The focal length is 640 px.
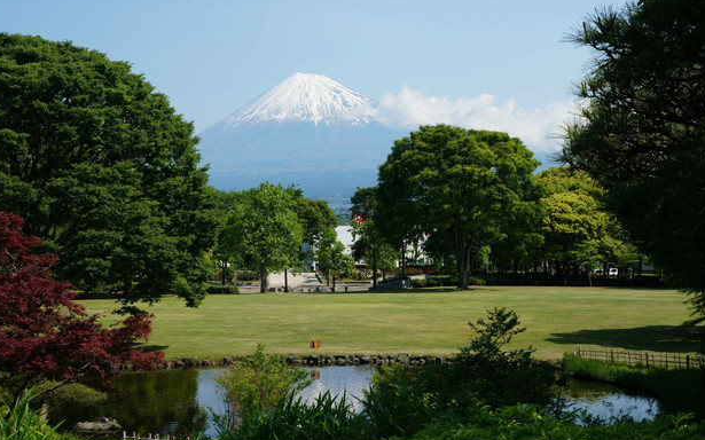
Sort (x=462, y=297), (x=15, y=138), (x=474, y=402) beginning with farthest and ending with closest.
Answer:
(x=462, y=297)
(x=15, y=138)
(x=474, y=402)

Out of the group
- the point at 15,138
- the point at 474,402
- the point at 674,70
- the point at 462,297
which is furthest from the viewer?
the point at 462,297

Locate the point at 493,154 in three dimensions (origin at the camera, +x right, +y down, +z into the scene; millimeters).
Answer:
(12833, -5997, 58295)

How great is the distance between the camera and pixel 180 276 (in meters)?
28.2

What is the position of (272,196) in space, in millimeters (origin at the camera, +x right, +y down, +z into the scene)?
(-8292, -2426, 66132)

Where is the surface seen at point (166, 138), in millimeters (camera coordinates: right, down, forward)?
(-8620, -3803, 29716)

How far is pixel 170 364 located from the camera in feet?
83.7

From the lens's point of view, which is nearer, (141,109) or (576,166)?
(576,166)

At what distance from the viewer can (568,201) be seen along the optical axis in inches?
2691

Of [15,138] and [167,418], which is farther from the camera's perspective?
[15,138]

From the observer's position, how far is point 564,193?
70413 millimetres

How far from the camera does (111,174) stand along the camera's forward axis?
997 inches

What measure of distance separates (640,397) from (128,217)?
1974 centimetres

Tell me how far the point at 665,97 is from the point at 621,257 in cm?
5379

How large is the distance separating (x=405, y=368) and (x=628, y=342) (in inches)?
439

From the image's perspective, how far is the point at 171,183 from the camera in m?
29.2

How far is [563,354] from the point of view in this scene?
2501cm

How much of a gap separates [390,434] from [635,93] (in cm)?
1217

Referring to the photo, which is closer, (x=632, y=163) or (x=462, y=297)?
(x=632, y=163)

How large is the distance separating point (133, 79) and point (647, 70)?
23053mm

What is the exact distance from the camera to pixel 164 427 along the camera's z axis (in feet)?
55.9

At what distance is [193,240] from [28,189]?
781cm

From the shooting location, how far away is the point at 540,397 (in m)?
11.0
